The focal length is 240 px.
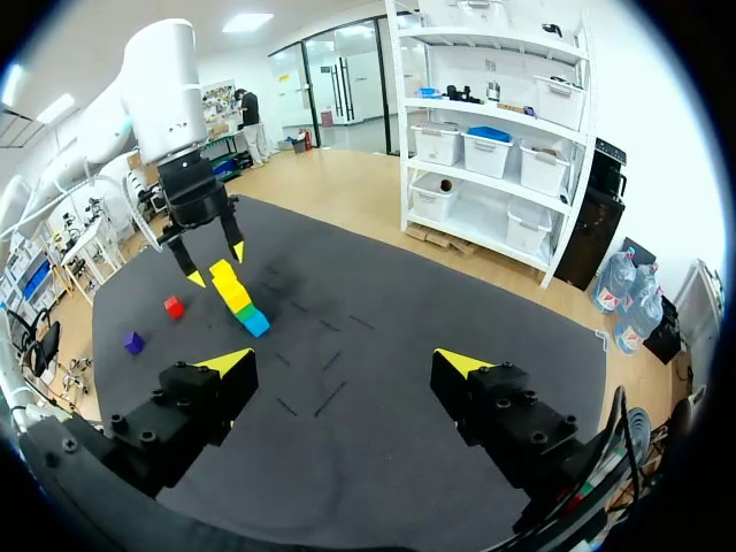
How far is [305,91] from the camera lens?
136.87 inches

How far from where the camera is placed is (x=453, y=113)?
138.3 cm

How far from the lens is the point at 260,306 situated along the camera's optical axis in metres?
0.394

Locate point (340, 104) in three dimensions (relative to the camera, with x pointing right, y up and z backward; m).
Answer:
(-0.190, 2.695, -3.337)

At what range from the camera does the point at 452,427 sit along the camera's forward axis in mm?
219

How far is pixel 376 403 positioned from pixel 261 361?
170 millimetres

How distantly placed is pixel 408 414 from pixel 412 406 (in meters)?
0.011

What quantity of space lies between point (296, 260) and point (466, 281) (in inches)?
12.82

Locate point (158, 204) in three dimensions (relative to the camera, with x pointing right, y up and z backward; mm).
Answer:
(-3025, 997, -2794)

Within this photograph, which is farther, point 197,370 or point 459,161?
point 459,161

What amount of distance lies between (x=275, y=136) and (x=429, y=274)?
5.005 meters

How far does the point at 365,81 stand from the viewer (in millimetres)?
2780

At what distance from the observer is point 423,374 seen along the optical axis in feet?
0.915

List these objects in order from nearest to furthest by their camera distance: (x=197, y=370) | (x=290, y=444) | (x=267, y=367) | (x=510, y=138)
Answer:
(x=197, y=370) < (x=290, y=444) < (x=267, y=367) < (x=510, y=138)

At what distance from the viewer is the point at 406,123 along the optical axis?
1267 mm

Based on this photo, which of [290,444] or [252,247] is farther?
[252,247]

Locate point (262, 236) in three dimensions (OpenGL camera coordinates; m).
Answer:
(-0.221, 0.078, -0.568)

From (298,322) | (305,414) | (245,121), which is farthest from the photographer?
(245,121)

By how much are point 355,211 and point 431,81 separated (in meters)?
1.306

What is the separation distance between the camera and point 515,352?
274 millimetres

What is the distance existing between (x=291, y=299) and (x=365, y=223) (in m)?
1.618

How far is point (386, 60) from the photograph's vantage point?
229.7 cm
